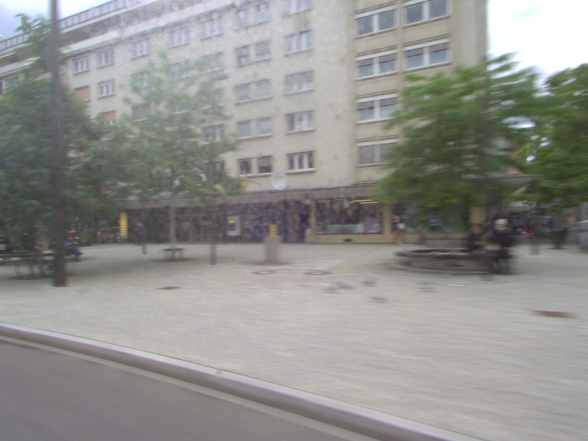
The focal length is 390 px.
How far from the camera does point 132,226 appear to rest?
115 ft

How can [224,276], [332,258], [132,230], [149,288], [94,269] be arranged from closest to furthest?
[149,288] < [224,276] < [94,269] < [332,258] < [132,230]

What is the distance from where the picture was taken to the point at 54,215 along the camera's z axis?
10.3m

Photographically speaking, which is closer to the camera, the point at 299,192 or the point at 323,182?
the point at 299,192

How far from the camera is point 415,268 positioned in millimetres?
12844

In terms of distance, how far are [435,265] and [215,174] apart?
1049 cm

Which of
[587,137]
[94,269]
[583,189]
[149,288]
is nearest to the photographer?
[149,288]

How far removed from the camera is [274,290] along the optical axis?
9.28 meters

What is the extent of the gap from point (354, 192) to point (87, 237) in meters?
21.7

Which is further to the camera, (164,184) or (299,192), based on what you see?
(299,192)

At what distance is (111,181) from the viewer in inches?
545

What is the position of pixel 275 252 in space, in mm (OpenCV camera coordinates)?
(-770, 1264, 15634)

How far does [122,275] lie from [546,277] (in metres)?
12.6

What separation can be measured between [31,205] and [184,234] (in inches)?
879

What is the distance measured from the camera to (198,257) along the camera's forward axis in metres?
18.8

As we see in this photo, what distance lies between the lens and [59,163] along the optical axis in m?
10.2

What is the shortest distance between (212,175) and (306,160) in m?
14.0

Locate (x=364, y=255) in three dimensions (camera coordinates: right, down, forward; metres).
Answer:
(3.24, 1.54, 17.88)

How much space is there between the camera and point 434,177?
38.9 ft

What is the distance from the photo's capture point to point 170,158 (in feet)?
53.0

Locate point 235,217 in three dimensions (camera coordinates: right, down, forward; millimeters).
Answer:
(-4637, -212, 30379)

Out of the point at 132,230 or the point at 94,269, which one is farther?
the point at 132,230

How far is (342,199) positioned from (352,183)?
130 centimetres
